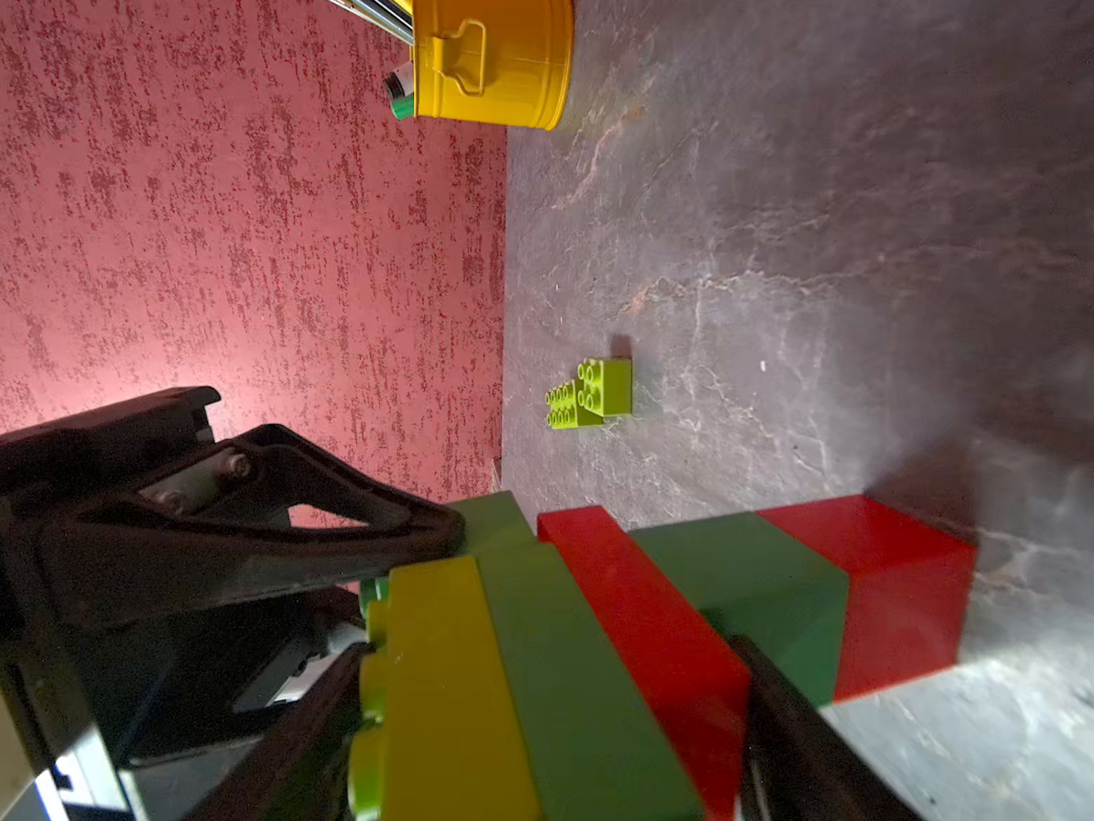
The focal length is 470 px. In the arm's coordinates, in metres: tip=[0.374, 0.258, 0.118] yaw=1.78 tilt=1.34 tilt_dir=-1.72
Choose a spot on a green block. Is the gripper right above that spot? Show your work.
Green block: at (606, 646)
Going straight down, the gripper lands at: (929, 608)
Gap right in the image ≈ 0.015 m (as if seen from straight overhead; perspective puts the point's pixel left of the landing spot)
Gap up in the image ≈ 0.014 m (as if seen from straight overhead; perspective puts the point's pixel below the landing spot)
Image right, in the arm's axes = (cos(yaw), sin(yaw)) = (cos(1.78), sin(1.78)) = (-0.208, 0.978)
Image up, in the arm's axes = (-sin(yaw), cos(yaw)) = (-0.978, -0.208)
Move = gap right × image right + gap up × image up = 0.015 × (-0.208, 0.978) + 0.014 × (-0.978, -0.208) = (-0.017, 0.012) m
New position = tip + move = (0.374, 0.258) + (-0.017, 0.012) = (0.357, 0.270) m
Length of the move = √((-0.017)² + 0.012²) = 0.021 m
Lined up (within 0.02 m)? 0.021 ≥ 0.02, so no
